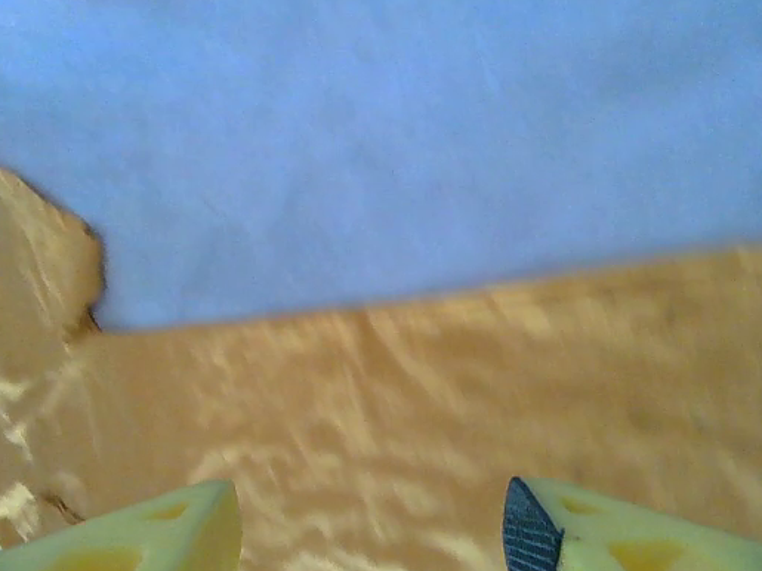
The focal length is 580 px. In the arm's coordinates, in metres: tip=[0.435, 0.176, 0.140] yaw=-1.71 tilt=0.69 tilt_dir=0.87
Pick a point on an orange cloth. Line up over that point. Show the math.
Orange cloth: at (673, 388)
Where the gripper would land: (584, 357)
Offset right in the image ≈ 0.027 m
Offset up in the image ≈ -0.007 m
Image right, in the arm's axes = (cos(yaw), sin(yaw)) = (cos(-1.71), sin(-1.71)) = (-0.139, -0.990)
Image up, in the arm's axes = (-sin(yaw), cos(yaw)) = (0.990, -0.139)
Move = offset right × image right + offset up × image up = 0.027 × (-0.139, -0.990) + (-0.007) × (0.990, -0.139) = (-0.011, -0.026) m
Target = tip + move = (0.435, 0.176) + (-0.011, -0.026) = (0.424, 0.150) m
Length of the move = √((-0.011)² + (-0.026)²) = 0.028 m
Lined up before the move (within 0.02 m)? 0.028 ≥ 0.02, so no
